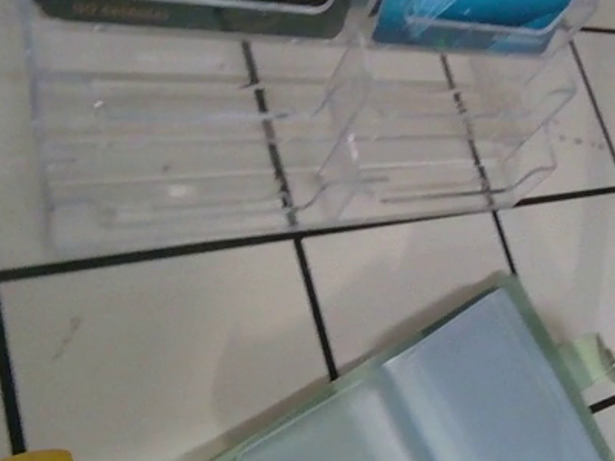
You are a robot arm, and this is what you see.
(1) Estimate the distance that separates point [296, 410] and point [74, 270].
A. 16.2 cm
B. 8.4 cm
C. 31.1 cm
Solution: B
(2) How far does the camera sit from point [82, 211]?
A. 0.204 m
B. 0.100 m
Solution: A
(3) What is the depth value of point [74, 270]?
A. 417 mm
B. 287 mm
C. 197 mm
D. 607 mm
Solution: C
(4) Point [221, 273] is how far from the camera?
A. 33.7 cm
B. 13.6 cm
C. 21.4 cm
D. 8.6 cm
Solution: C
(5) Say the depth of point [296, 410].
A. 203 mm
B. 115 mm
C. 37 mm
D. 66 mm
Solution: A
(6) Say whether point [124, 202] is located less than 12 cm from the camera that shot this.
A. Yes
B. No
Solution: B
